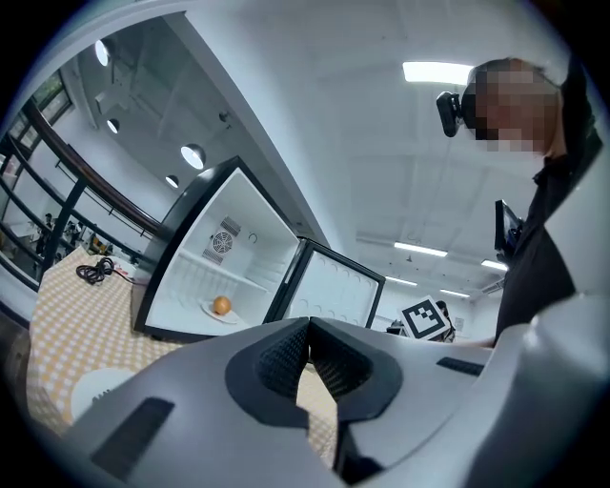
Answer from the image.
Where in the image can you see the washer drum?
no washer drum visible
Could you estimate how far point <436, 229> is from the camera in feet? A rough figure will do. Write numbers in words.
nine feet
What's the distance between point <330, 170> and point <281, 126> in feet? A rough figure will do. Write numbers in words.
four feet
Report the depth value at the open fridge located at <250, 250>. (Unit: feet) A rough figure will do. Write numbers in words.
two feet
